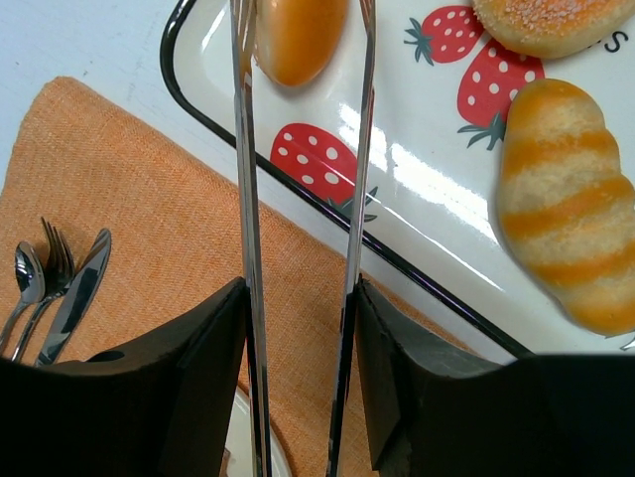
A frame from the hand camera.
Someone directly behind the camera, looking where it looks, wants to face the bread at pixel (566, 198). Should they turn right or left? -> right
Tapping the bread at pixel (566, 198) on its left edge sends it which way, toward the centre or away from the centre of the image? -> away from the centre
